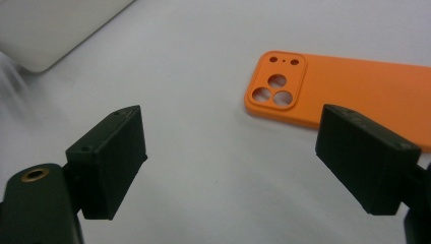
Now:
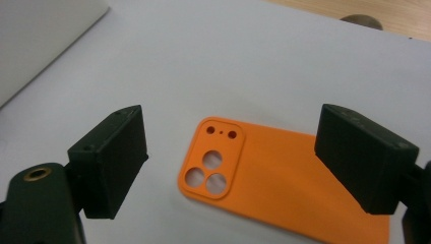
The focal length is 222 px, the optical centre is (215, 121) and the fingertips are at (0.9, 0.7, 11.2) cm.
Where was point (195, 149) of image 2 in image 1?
[260, 74]
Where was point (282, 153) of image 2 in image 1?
[344, 74]
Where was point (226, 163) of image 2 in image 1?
[290, 83]
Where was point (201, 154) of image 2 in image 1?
[266, 77]
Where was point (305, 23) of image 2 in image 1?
out of view
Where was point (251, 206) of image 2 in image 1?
[317, 114]
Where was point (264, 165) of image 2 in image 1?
[328, 84]
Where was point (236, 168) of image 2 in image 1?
[300, 86]
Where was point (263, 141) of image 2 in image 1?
[325, 67]
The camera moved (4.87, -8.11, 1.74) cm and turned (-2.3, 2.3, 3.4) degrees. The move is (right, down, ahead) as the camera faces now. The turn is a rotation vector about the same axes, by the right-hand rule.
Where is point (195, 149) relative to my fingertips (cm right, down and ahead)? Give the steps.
In image 1: (260, 74)
Lens distortion: small
With the camera's turn undone = (260, 74) rotated by (2.3, -2.3, -3.4) degrees = (248, 63)
Parallax in y = 63 − 149 = -86 px
Pixels from centre = 63 − 121 = -58 px
Depth = (focal length × move down − pixels from centre × move ahead) ÷ parallax = (222 × (-8.11) − (-58) × 1.74) ÷ (-86) = (-1800.42 − (-100.92)) ÷ (-86) = -1699.5 ÷ (-86) = 19.8 cm
Right of the camera = (x − centre x) × depth ÷ focal length = (195 − 215) × 19.8 ÷ 222 = -1.8 cm
Down from the camera = (y − centre y) × depth ÷ focal length = (149 − 121) × 19.8 ÷ 222 = 2.5 cm
From the fingertips = (right, down, depth) − fingertips = (-1.8, 2.5, 19.8) − (0.9, 0.7, 11.2) = (-2.7, 1.8, 8.6) cm
Between the fingers? no
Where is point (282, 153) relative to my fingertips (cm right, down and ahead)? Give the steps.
In image 1: (344, 74)
Lens distortion: small
With the camera's turn undone = (344, 74) rotated by (2.3, -2.3, -3.4) degrees = (330, 58)
Parallax in y = 58 − 153 = -95 px
Pixels from centre = 58 − 121 = -63 px
Depth = (focal length × move down − pixels from centre × move ahead) ÷ parallax = (222 × (-8.11) − (-63) × 1.74) ÷ (-95) = (-1800.42 − (-109.62)) ÷ (-95) = -1690.8 ÷ (-95) = 17.8 cm
Right of the camera = (x − centre x) × depth ÷ focal length = (282 − 215) × 17.8 ÷ 222 = 5.4 cm
Down from the camera = (y − centre y) × depth ÷ focal length = (153 − 121) × 17.8 ÷ 222 = 2.6 cm
From the fingertips = (right, down, depth) − fingertips = (5.4, 2.6, 17.8) − (0.9, 0.7, 11.2) = (4.5, 1.9, 6.6) cm
Between the fingers? no
